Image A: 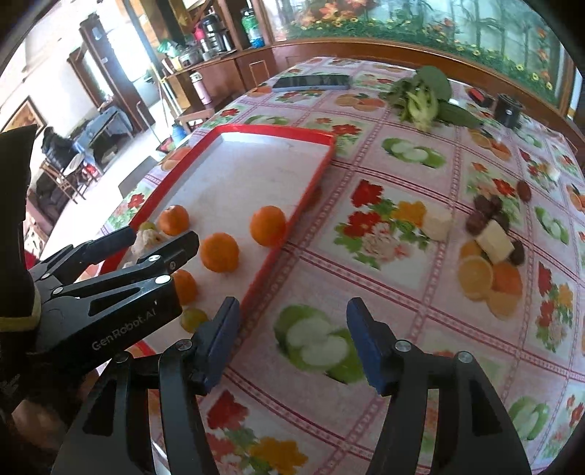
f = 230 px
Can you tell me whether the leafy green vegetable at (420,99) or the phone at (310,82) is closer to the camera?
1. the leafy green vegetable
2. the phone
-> 1
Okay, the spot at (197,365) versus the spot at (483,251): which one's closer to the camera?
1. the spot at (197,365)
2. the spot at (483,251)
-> 1
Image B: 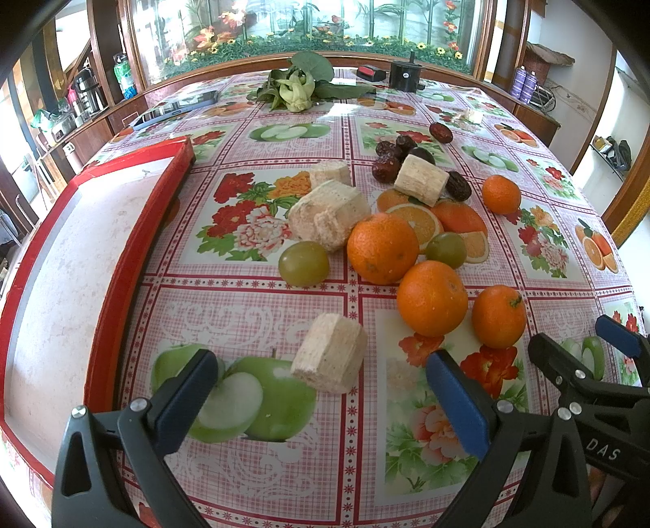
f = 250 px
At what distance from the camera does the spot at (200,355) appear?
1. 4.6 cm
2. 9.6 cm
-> 2
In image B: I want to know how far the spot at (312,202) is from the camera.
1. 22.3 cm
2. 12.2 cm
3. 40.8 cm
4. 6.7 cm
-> 2
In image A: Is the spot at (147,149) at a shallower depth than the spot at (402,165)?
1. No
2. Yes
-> 1
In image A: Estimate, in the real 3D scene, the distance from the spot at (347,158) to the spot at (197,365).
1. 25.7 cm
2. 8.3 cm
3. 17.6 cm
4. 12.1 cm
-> 1
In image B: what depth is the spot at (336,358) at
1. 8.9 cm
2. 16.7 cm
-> 1
